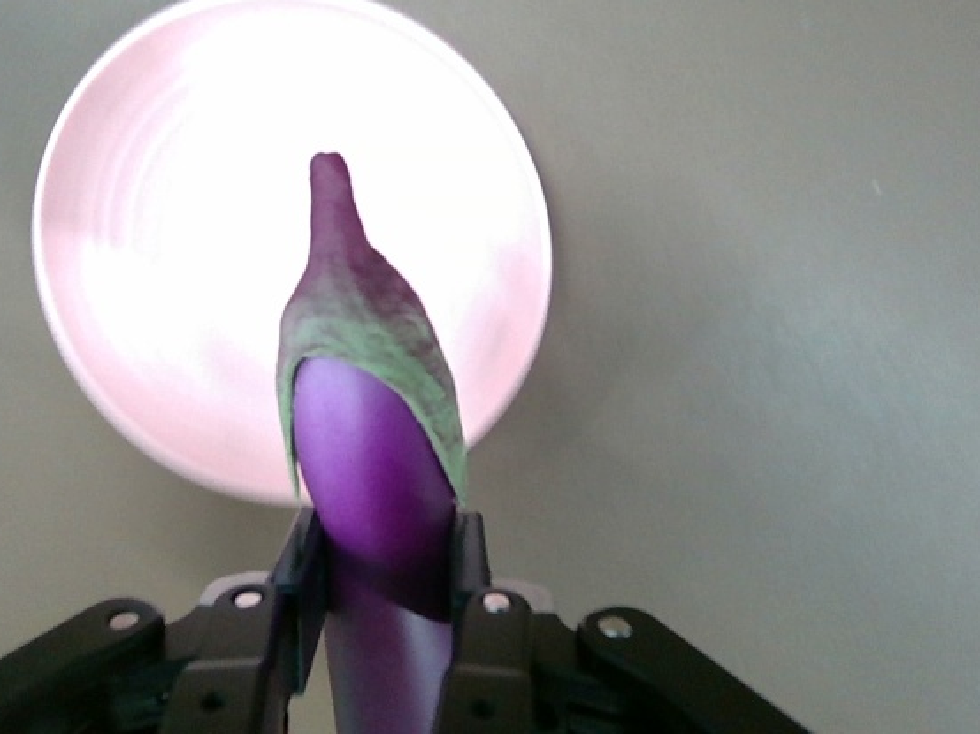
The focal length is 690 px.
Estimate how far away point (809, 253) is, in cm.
27.9
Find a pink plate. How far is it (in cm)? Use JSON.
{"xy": [172, 184], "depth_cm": 27.2}
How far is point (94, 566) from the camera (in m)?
0.327
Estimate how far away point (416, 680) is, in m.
0.135
